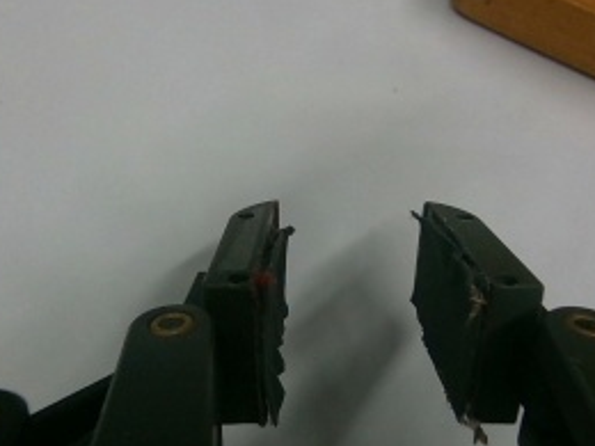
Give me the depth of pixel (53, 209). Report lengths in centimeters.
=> About 12.9 centimetres.
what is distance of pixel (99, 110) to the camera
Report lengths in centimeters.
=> About 14.2 centimetres.
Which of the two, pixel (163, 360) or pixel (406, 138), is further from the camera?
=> Pixel (406, 138).
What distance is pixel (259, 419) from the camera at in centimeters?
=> About 7.8 centimetres.
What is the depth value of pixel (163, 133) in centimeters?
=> About 13.9 centimetres.
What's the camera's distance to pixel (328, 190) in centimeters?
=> About 13.0 centimetres.
